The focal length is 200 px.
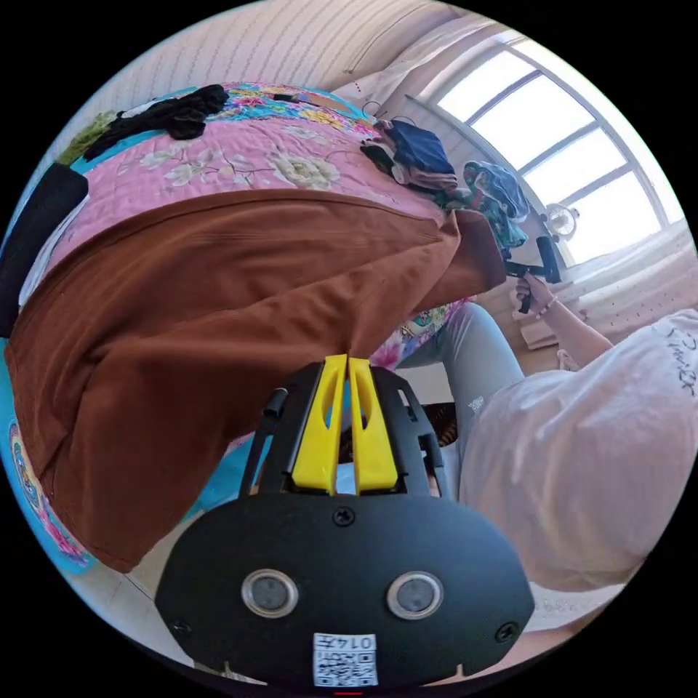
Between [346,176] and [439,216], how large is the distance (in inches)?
13.03

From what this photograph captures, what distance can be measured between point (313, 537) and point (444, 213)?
2.708 feet

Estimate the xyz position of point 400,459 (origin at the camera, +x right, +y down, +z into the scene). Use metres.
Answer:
(0.017, 0.037, 0.067)

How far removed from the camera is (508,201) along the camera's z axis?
401 millimetres

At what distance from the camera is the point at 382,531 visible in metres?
0.042

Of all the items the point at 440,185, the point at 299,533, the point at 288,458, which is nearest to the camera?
the point at 299,533

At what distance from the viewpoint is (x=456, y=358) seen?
468 millimetres

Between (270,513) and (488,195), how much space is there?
778mm

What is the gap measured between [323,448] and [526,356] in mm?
1666

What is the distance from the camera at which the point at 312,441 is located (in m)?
0.073

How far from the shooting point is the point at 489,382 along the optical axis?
36.9cm

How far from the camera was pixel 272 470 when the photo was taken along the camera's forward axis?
6.1 centimetres

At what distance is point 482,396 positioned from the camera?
1.174 ft

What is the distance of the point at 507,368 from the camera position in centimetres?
37.8

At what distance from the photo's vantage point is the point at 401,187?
483 millimetres

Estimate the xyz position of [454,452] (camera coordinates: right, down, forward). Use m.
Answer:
(0.180, 0.168, 0.309)

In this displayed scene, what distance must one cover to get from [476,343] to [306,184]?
518mm

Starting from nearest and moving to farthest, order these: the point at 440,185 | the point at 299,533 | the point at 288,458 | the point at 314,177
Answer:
the point at 299,533, the point at 288,458, the point at 314,177, the point at 440,185

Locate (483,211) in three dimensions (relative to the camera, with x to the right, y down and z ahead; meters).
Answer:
(0.411, -0.451, 0.464)

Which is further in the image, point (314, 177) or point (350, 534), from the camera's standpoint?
point (314, 177)

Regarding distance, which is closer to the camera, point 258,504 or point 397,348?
point 258,504

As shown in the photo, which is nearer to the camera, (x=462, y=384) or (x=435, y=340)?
(x=462, y=384)

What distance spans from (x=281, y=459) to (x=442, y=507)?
0.180 feet
